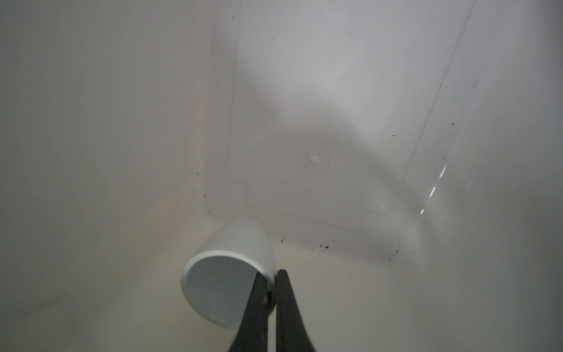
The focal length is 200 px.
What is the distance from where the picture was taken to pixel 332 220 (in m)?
0.17

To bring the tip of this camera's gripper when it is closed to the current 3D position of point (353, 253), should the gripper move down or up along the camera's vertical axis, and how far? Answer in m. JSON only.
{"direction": "down", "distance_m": 0.021}

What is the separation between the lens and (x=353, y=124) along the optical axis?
0.14 m

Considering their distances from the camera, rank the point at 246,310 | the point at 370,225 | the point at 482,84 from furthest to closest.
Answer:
1. the point at 370,225
2. the point at 482,84
3. the point at 246,310

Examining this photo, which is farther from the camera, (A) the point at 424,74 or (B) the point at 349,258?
(B) the point at 349,258

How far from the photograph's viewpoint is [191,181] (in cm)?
17.1

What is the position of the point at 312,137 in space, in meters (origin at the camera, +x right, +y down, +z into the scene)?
(0.030, -0.022, 0.151)

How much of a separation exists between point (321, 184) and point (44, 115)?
6.11 inches

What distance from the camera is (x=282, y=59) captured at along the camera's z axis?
13.7 cm

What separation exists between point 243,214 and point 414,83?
161 millimetres

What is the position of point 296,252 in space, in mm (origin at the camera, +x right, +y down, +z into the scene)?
(22, 74, 187)

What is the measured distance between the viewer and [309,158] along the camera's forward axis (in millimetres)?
156

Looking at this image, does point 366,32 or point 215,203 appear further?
point 215,203

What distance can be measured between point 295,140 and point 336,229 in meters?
0.08

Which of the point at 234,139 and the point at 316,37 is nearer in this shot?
the point at 316,37

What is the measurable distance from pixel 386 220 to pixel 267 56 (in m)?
0.15

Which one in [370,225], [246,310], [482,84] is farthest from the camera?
[370,225]

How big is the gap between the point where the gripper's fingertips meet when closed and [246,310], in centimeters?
2.7

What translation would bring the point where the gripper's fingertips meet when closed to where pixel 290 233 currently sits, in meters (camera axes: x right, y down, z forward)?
(0.017, 0.006, 0.087)

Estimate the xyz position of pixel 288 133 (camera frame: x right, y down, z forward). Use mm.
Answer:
(12, -25, 152)

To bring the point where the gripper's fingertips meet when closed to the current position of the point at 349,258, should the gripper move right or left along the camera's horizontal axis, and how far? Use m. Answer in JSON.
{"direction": "right", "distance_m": 0.071}

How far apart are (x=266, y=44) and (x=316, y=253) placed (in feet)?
0.55

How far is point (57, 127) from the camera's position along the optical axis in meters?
0.07

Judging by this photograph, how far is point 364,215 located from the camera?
0.17m

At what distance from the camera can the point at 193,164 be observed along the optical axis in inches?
6.80

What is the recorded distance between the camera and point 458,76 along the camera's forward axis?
0.408ft

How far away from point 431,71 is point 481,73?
2.8 cm
